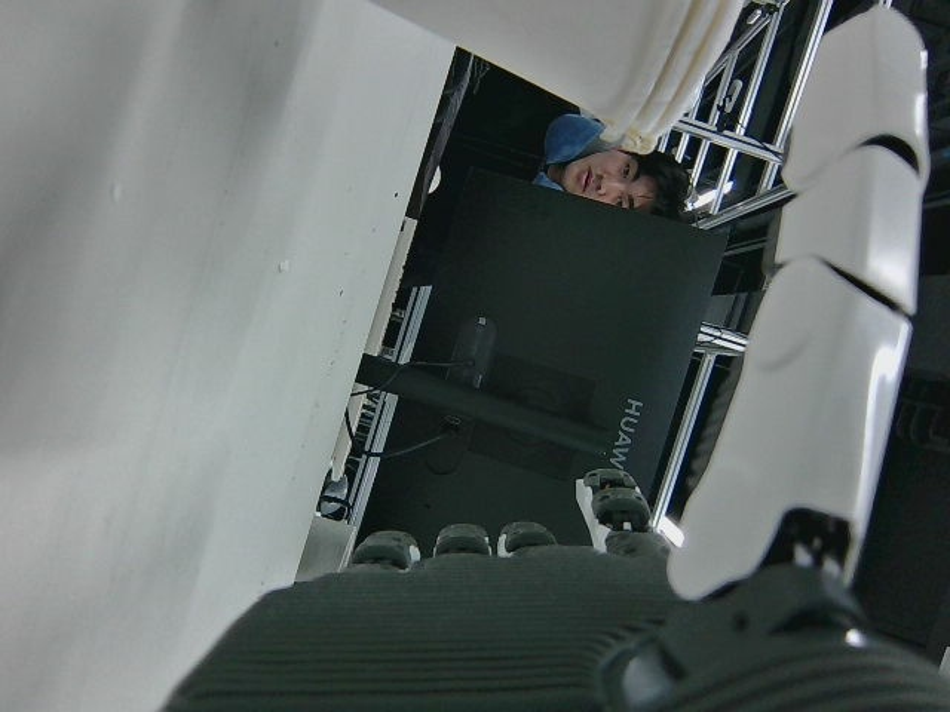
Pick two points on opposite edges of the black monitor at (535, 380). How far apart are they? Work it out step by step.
True size ≈ 31.1 cm
Edge pixels: (416, 347), (670, 419)
Apparent size = sqrt((670 - 416)^2 + (419 - 347)^2) = 264 px
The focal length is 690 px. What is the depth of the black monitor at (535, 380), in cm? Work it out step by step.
Distance = focal length * true size / apparent size = 690 * 31.1 / 264 = 81.3 cm
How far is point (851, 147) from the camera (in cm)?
9.2
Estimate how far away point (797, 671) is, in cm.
6.9
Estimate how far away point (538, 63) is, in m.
0.181
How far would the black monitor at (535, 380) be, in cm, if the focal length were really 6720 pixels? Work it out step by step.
Distance = focal length * true size / apparent size = 6720 * 31.1 / 264 = 791.6 cm
